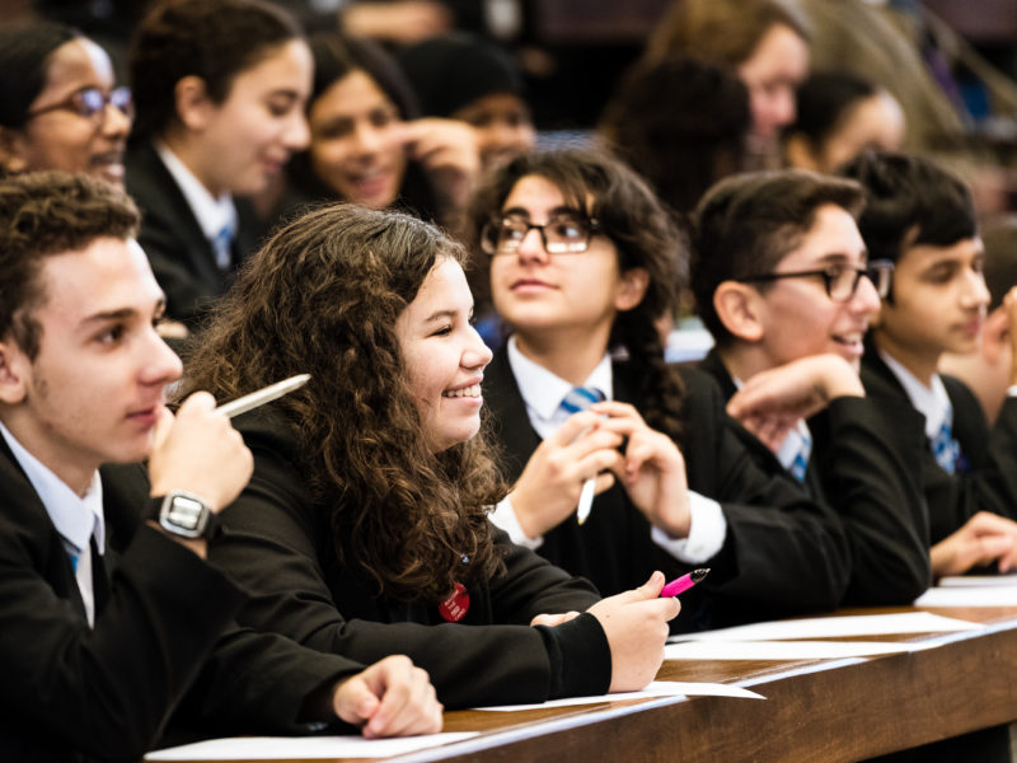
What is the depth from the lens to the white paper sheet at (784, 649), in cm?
443.7
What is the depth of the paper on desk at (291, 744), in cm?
331.8
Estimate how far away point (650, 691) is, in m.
3.766
